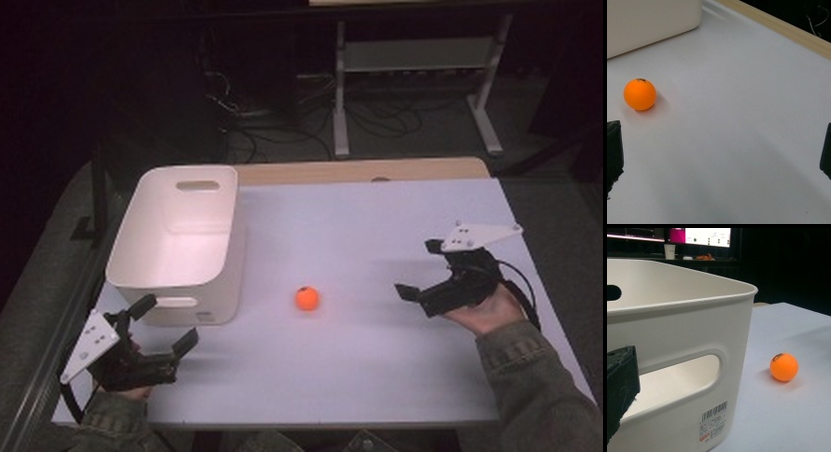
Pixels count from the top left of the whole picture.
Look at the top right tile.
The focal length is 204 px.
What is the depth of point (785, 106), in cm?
27.6
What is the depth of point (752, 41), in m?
0.386
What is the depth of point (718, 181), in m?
0.205
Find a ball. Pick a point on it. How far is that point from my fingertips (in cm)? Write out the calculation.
Where the fingertips would meet: at (717, 123), depth ≈ 11.2 cm
Ball: at (641, 94), depth ≈ 24.2 cm
Ahead = object depth − fingertip depth = 24.2 − 11.2 = 13.0 cm
Right of the fingertips ≈ -8.0 cm
Down from the fingertips ≈ -2.7 cm
Total distance = √(ahead² + right² + down²) = √(13.0² + (-8.0)² + (-2.7)²) = 15.5 cm
